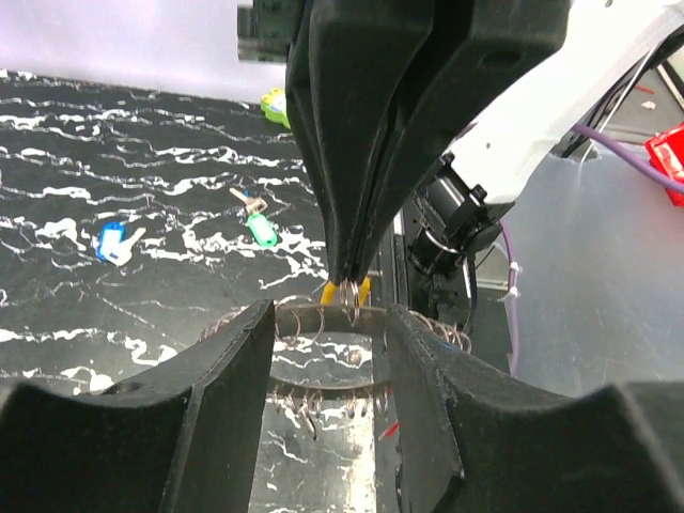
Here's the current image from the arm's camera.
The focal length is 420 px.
Checking: how far is pixel [597, 283] from pixel [19, 212] (millimetres)? Answer in JSON. -> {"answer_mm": 699}
Checking: how far is pixel [435, 193] from pixel [241, 362] (millimetres)? Answer in JSON. -> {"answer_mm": 336}
Checking: how far is pixel [537, 429] from pixel [99, 429] (millimetres)? Answer in JSON. -> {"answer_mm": 48}
With pixel [99, 429] as zero, what's the depth of pixel [19, 212] (millimetres)? Answer in JSON. -> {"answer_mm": 416}
Work out how far pixel [456, 16] is from the camera's viewpoint. In millimetres, please. Answer in JSON. -> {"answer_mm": 81}
